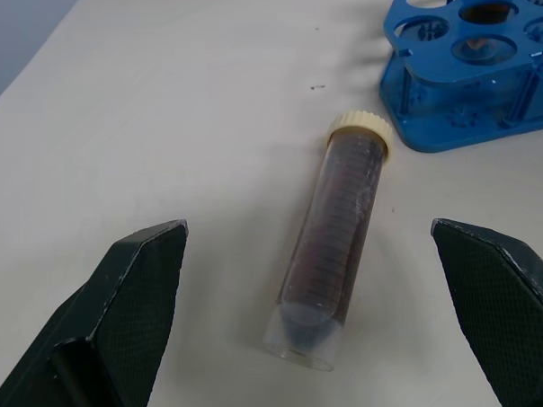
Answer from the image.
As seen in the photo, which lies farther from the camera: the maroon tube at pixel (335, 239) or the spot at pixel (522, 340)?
The maroon tube at pixel (335, 239).
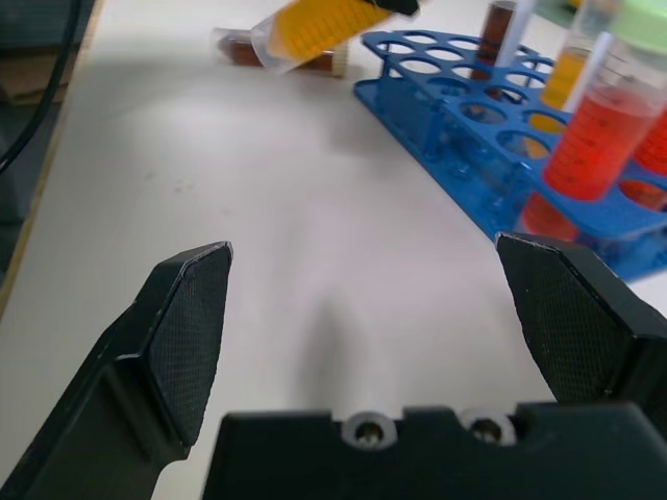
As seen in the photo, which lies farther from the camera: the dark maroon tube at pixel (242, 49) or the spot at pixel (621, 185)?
The dark maroon tube at pixel (242, 49).
